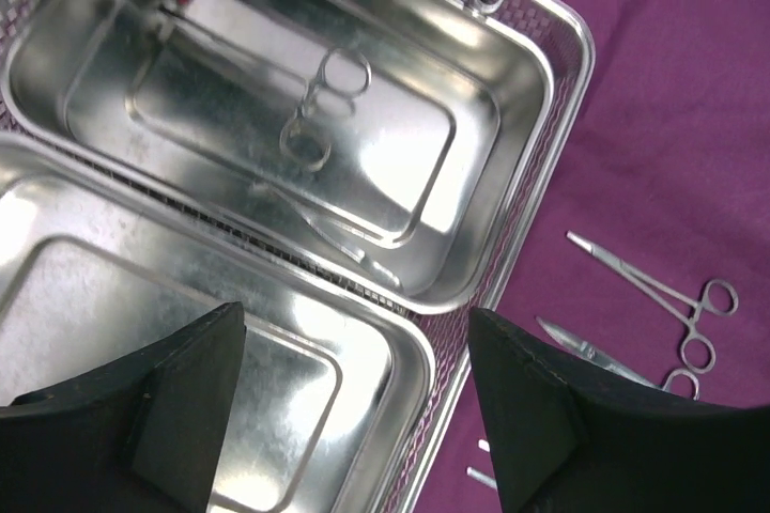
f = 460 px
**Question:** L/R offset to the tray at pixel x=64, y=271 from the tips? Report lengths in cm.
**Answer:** 14.9 left

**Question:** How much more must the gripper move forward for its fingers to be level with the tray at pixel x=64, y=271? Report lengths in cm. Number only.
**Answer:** 6.3

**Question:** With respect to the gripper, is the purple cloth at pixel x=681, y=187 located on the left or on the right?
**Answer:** right

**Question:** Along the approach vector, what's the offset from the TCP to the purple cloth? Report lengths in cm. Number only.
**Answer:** 16.4

